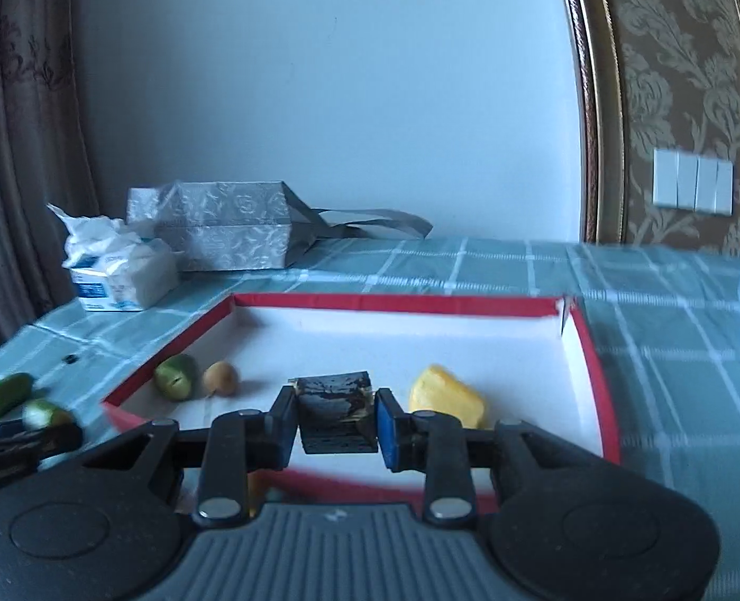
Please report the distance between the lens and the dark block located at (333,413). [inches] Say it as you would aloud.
five inches
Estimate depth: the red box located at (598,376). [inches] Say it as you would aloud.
eight inches
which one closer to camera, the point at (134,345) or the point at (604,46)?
the point at (134,345)
